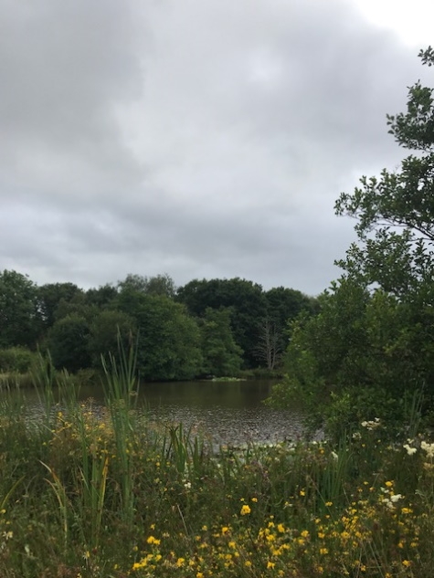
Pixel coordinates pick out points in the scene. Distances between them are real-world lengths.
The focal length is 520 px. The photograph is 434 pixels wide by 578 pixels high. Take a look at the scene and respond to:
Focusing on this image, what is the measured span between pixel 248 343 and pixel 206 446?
62161mm

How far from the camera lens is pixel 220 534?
8.55ft

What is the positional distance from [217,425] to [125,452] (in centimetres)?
1073

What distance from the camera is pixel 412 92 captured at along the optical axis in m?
5.83

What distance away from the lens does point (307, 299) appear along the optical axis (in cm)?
7262

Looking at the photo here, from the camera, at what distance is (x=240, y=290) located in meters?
68.9

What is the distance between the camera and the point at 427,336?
5.05 metres

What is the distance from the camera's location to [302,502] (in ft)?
10.9

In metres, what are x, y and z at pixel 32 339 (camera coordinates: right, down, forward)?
(-22.37, 6.09, 63.53)

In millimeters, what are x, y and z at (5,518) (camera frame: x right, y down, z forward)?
(-1232, 1338, 3059)

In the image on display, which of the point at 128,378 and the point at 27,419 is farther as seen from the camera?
the point at 27,419

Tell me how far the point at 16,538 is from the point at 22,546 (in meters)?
0.08

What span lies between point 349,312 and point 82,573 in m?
4.11

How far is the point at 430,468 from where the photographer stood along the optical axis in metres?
2.63

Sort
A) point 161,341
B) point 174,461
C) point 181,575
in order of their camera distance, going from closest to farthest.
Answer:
point 181,575 < point 174,461 < point 161,341

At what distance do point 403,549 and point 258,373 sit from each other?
186 feet

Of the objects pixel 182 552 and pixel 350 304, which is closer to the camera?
pixel 182 552

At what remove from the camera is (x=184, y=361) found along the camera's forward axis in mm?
50625

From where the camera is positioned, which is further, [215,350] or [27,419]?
[215,350]

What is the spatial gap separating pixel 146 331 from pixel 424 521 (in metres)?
48.7

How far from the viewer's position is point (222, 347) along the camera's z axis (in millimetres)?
56656

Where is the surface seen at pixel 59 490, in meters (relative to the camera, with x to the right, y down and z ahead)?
(-0.87, 1.12, 2.89)

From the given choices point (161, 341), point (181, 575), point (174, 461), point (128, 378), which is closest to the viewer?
point (181, 575)
